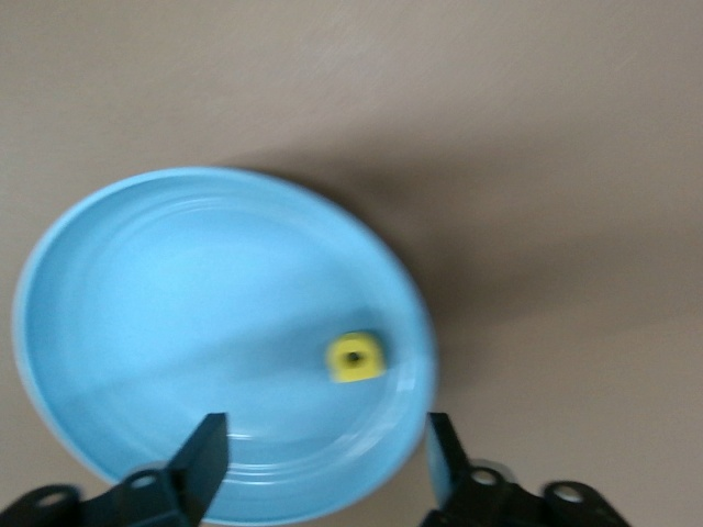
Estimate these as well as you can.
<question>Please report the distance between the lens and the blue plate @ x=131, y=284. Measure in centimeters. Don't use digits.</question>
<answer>Twenty-two centimetres.</answer>
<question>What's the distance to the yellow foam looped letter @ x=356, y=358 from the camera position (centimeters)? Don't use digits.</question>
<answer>Twenty-two centimetres.</answer>
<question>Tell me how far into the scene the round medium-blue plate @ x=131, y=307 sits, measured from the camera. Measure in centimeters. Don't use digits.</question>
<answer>Twenty-two centimetres.</answer>
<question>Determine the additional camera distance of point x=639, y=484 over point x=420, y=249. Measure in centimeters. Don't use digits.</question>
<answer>Four centimetres.</answer>
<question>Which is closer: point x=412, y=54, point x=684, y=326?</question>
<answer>Point x=412, y=54.</answer>
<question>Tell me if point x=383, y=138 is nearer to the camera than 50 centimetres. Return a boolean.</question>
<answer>True</answer>
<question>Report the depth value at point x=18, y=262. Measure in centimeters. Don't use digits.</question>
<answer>Twenty-two centimetres.</answer>
